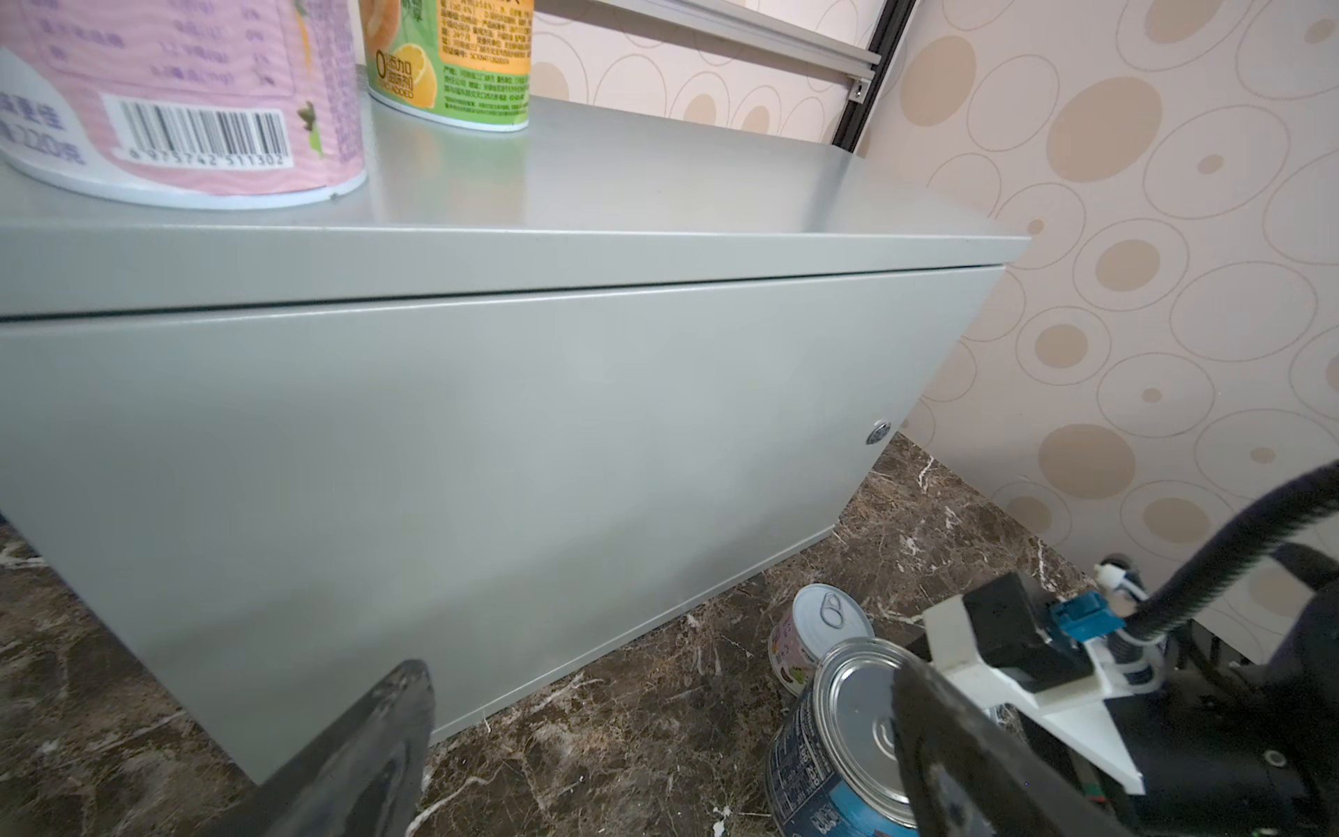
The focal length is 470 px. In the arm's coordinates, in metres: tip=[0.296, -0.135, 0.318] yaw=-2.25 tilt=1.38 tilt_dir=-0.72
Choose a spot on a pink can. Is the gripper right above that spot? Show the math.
Pink can: at (169, 102)
Where the gripper would land: below the picture
Gap right in the picture ≈ -0.119 m
Gap up in the picture ≈ 0.075 m
Picture right, in the arm's axes = (cos(yaw), sin(yaw)) = (cos(-2.25), sin(-2.25)) = (-0.628, -0.778)
Picture up, in the arm's axes = (-sin(yaw), cos(yaw)) = (0.778, -0.628)
Move = gap right × picture right + gap up × picture up = -0.119 × (-0.628, -0.778) + 0.075 × (0.778, -0.628) = (0.133, 0.045) m
Target = tip + move = (0.296, -0.135) + (0.133, 0.045) = (0.429, -0.090) m
Distance to move = √(0.133² + 0.045²) = 0.140 m
Lined up (within 0.02 m)? 0.140 ≥ 0.02, so no
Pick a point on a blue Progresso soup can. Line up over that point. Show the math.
Blue Progresso soup can: at (834, 780)
Where the gripper would land: below the picture
Gap right in the picture ≈ 0.138 m
Gap up in the picture ≈ 0.044 m
Picture right, in the arm's axes = (cos(yaw), sin(yaw)) = (cos(-2.25), sin(-2.25)) = (-0.628, -0.778)
Picture up, in the arm's axes = (-sin(yaw), cos(yaw)) = (0.778, -0.628)
Move = gap right × picture right + gap up × picture up = 0.138 × (-0.628, -0.778) + 0.044 × (0.778, -0.628) = (-0.052, -0.135) m
Target = tip + move = (0.296, -0.135) + (-0.052, -0.135) = (0.244, -0.270) m
Distance to move = √((-0.052)² + (-0.135)²) = 0.145 m
Already lined up (within 0.02 m)? 0.145 ≥ 0.02, so no
